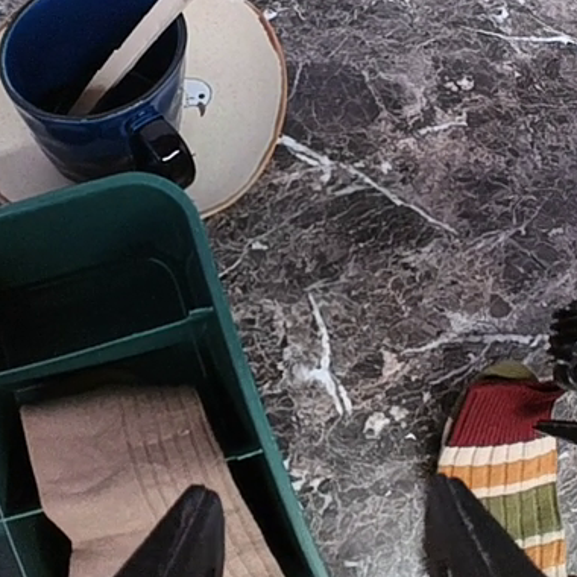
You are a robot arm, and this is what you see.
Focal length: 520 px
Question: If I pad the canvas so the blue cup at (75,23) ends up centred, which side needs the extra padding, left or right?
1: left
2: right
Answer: 1: left

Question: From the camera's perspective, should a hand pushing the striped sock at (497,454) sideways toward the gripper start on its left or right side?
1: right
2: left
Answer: 1: right

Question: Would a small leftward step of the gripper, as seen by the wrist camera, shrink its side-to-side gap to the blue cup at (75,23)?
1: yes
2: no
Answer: 1: yes

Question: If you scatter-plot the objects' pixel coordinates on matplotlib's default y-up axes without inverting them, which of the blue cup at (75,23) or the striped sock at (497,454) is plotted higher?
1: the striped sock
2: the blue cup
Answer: 1: the striped sock

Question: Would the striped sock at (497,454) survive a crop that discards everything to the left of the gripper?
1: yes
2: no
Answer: 1: yes

